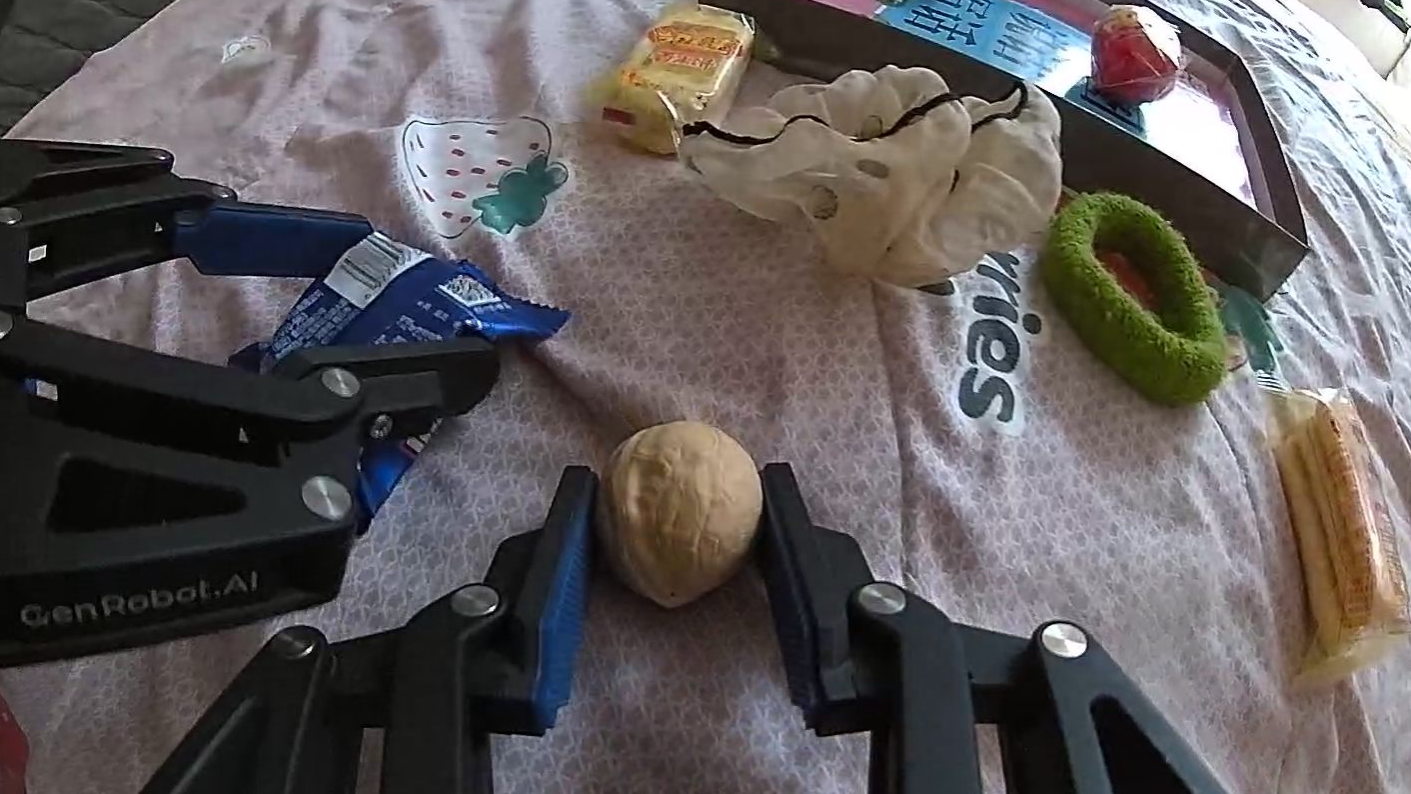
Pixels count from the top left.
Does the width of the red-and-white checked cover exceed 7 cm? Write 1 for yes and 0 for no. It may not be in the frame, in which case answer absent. absent
